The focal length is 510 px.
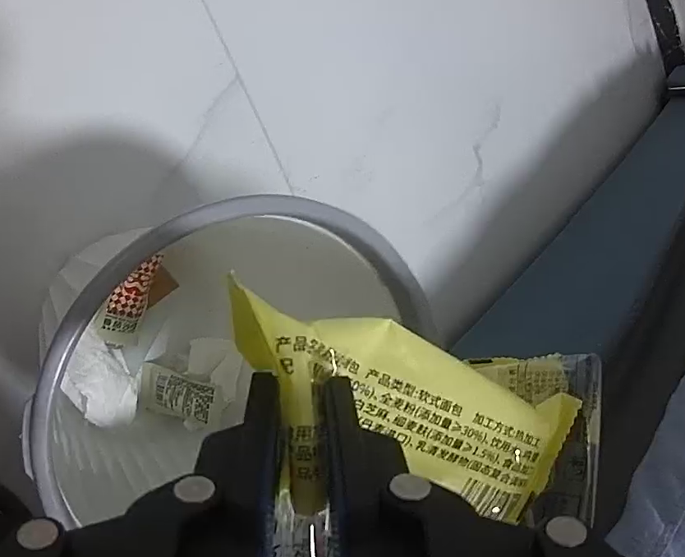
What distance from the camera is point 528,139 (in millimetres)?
680

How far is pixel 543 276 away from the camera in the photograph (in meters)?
0.58

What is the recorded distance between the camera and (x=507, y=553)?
64 millimetres

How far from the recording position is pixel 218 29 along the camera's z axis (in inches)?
15.35

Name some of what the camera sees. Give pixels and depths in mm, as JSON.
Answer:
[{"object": "pale tiled floor", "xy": [338, 54], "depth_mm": 468}, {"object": "crinkly yellow wrapper", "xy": [429, 407], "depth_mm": 114}, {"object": "round white bin", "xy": [404, 276], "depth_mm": 242}]

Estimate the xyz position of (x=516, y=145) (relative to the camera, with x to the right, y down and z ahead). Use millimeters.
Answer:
(245, -184, 660)

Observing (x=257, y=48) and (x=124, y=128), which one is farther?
(x=257, y=48)

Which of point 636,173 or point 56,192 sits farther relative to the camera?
point 636,173

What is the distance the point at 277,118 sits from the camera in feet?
1.43

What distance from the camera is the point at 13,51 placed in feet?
0.95

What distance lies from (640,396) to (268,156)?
38.8cm

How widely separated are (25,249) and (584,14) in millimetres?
982

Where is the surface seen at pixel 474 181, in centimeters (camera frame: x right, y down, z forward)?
(16.6, -12.0, 60.9)

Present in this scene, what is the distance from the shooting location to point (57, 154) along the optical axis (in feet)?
1.06

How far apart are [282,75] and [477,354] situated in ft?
1.11

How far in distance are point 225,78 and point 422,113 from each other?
0.24m

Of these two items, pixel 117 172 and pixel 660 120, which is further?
pixel 660 120

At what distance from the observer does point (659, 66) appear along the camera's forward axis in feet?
3.57
